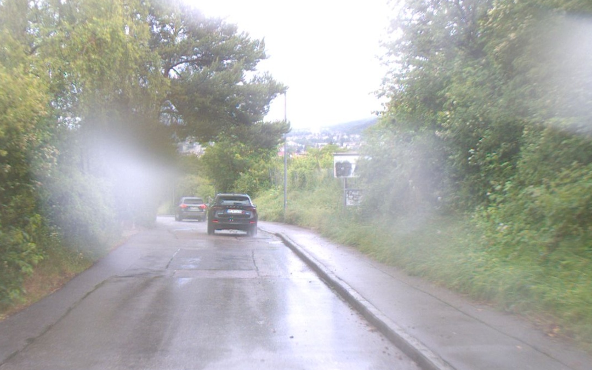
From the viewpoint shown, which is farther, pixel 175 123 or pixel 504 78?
pixel 175 123

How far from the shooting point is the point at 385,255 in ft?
57.7

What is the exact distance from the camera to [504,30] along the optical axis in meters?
16.6

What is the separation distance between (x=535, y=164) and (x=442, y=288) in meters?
2.32

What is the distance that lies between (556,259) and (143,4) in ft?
34.1

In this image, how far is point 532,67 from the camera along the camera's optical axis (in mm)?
15585

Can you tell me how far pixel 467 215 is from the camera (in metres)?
16.4

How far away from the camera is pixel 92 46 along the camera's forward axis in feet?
49.5

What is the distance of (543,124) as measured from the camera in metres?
13.1

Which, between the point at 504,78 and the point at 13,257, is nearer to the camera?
the point at 13,257

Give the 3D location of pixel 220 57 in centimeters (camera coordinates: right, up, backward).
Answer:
(-329, 525, -3810)

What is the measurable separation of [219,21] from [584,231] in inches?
1138

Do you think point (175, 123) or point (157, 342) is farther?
point (175, 123)

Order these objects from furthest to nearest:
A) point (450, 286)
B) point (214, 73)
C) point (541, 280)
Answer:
point (214, 73) > point (450, 286) > point (541, 280)

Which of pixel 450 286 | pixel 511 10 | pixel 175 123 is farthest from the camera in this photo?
pixel 175 123

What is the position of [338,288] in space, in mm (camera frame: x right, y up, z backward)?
(696, -1621, -14676)

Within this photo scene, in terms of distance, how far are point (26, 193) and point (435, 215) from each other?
29.1 ft

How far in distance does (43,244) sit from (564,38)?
29.3 feet

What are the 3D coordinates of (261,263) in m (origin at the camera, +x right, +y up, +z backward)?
(-0.76, -1.66, -19.43)

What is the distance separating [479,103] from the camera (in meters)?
16.4

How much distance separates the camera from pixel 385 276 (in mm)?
14828

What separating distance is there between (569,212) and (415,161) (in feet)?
36.9

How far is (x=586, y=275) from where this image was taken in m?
9.19
